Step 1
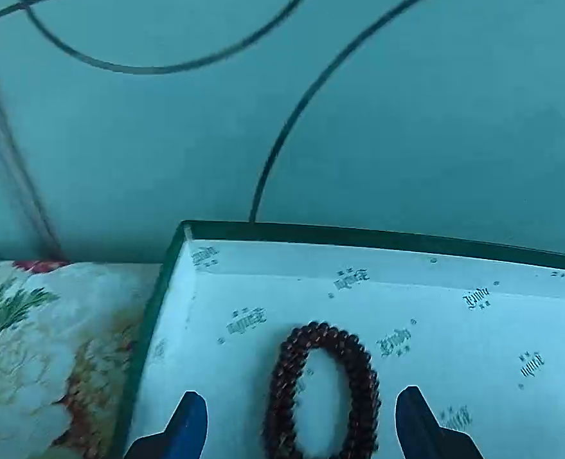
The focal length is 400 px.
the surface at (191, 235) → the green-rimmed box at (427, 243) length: 0.116 m
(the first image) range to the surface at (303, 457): 0.133 m
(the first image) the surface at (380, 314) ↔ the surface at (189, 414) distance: 0.119 m
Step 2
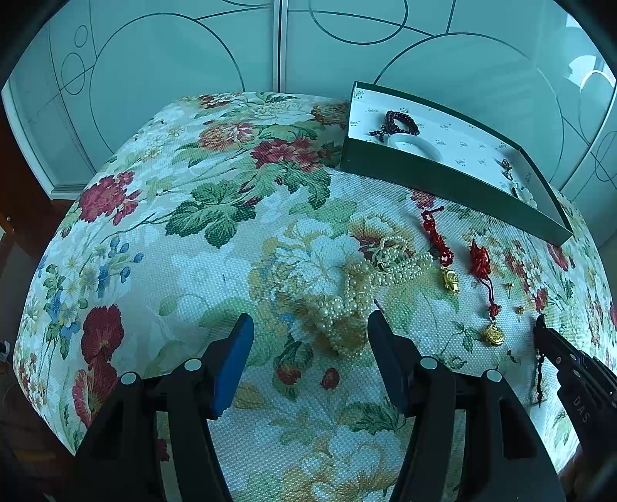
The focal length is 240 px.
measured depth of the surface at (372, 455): 0.092 m
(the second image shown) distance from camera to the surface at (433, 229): 0.169 m
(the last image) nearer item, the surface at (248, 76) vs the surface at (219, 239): the surface at (219, 239)
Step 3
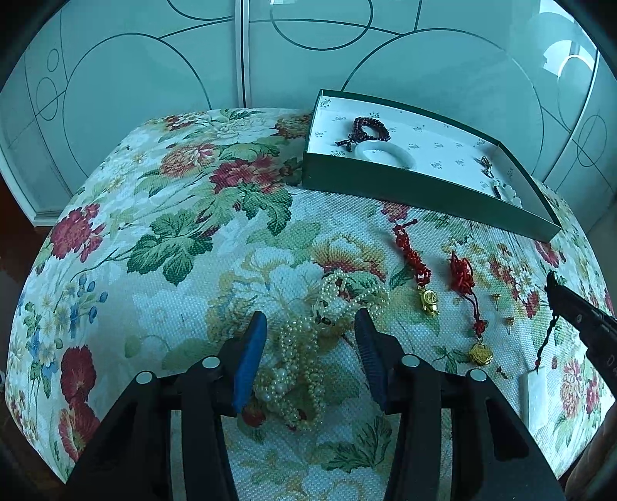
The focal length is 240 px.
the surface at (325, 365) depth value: 0.118 m
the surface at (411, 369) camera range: 0.071 m
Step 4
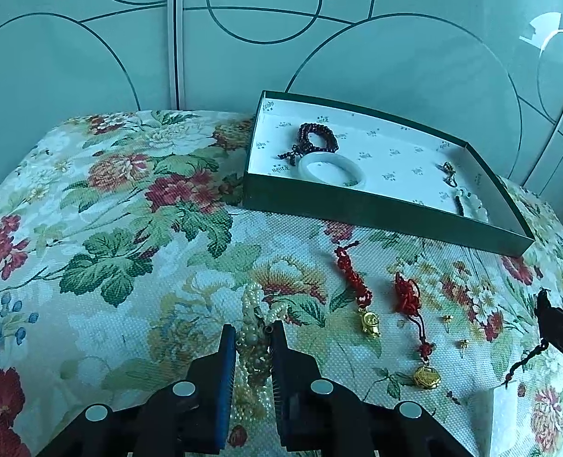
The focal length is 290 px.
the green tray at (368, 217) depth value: 0.236 m
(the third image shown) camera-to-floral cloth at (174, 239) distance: 0.157 m
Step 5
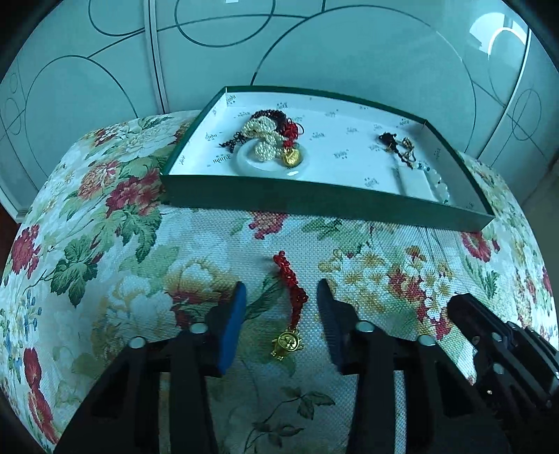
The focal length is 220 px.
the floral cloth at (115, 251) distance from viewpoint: 0.135 m
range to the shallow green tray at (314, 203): 0.154 m
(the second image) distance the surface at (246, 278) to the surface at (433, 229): 0.145 m
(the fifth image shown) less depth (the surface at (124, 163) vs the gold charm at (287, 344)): the gold charm at (287, 344)
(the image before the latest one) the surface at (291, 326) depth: 0.170 m
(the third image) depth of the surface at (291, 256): 0.156 m
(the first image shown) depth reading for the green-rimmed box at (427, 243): 0.186 m
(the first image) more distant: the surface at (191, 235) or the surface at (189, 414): the surface at (191, 235)
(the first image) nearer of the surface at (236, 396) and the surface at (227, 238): the surface at (236, 396)
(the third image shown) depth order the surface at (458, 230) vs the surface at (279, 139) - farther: the surface at (279, 139)
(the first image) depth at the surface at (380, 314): 0.189 m
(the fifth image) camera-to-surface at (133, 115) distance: 0.297 m
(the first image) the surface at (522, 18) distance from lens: 0.141 m
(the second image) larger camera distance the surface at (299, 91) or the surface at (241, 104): the surface at (299, 91)
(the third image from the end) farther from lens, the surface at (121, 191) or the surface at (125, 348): the surface at (121, 191)
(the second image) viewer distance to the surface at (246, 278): 0.144 m
